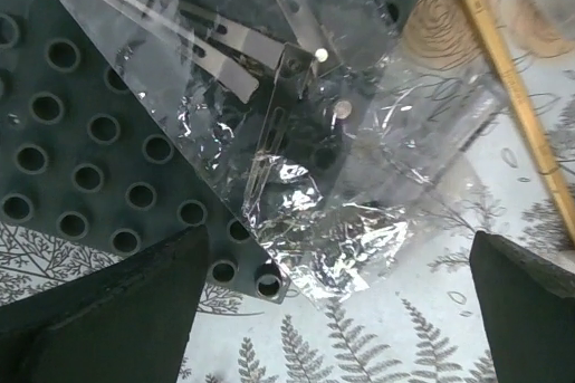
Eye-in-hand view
Which half of the photo should I crop off to keep the thin wooden brush handle at pixel (510, 79), right or left? Left.
When the gripper slides sideways to push the thin wooden brush handle at pixel (510, 79), which side of the gripper trails, left or right, from the camera's view? Left.
